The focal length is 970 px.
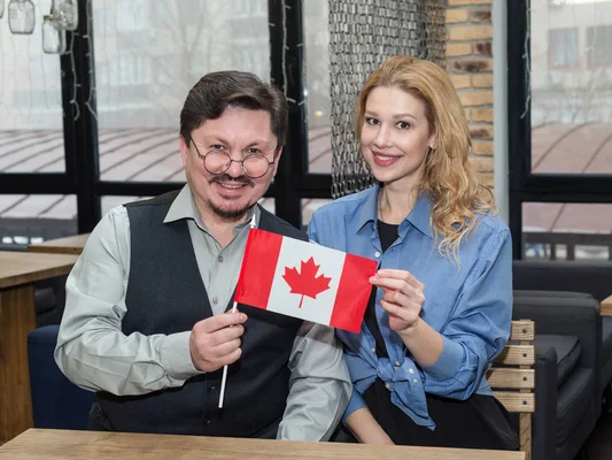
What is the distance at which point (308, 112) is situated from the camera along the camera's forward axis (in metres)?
5.57

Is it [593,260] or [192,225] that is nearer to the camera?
[192,225]

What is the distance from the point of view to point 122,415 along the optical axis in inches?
79.2

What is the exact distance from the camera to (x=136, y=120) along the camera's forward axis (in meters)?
6.06

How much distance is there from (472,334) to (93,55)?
447 centimetres

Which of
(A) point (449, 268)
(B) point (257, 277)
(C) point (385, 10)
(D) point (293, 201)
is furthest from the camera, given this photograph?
(D) point (293, 201)

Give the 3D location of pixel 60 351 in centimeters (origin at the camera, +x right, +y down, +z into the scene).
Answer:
(-50, 25, 199)

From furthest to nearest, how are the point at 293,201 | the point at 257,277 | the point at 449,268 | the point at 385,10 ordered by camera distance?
the point at 293,201, the point at 385,10, the point at 449,268, the point at 257,277

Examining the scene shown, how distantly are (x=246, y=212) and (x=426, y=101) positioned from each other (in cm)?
53

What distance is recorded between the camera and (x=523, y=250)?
17.2 ft

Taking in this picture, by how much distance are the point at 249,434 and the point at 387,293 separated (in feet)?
1.53

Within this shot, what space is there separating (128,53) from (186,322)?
4.29 m

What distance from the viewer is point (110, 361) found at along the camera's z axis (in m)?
1.89

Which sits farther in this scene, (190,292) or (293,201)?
(293,201)

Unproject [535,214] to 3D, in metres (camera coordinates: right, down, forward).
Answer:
(1.23, -0.08, 5.18)

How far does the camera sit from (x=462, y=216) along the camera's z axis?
7.34 feet

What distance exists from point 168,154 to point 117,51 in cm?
71

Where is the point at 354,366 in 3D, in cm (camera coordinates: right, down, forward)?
(11, 32, 229)

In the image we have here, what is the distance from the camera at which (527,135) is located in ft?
16.8

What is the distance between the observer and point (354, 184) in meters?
4.13

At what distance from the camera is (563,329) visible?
13.8ft

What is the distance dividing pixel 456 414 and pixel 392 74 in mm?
807
